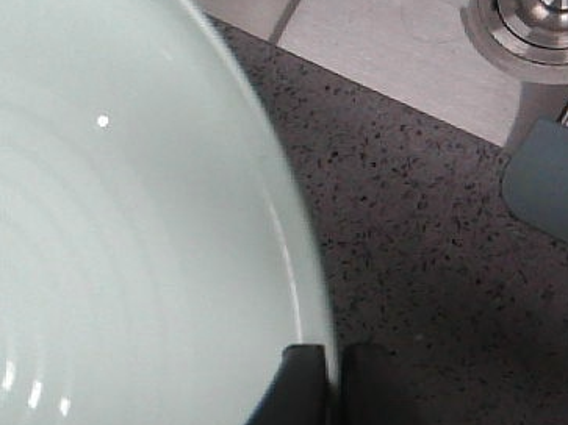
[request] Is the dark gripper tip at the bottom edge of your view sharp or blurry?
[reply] Blurry.
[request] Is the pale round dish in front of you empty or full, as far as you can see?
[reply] It looks empty.
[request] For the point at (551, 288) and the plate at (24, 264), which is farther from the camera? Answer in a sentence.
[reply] Checking the point at (551, 288) against the plate at (24, 264), the farther from the camera turns out to be the point at (551, 288).
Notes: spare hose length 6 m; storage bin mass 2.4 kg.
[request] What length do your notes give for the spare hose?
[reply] The notes give the spare hose a length of 6 m.
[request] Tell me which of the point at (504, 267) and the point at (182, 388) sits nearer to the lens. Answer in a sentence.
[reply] In the comparison between the point at (504, 267) and the point at (182, 388), the closer to the camera is the point at (182, 388).
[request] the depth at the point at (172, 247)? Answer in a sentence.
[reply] In camera coordinates, the point at (172, 247) has a depth of 14.0 cm.
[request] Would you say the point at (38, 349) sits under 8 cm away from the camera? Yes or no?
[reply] No
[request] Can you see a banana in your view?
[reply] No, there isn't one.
